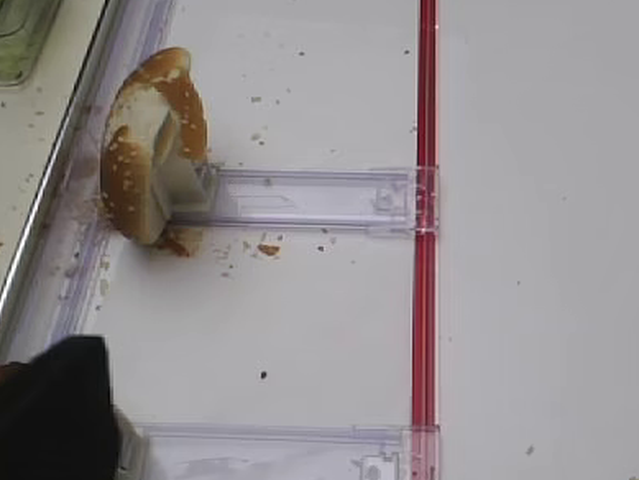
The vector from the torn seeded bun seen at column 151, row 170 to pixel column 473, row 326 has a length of 16.0 cm.
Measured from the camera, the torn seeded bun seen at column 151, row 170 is 34.5 cm away.
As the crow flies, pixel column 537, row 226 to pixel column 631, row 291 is 5.5 cm.
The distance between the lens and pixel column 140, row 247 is 40.7 cm.
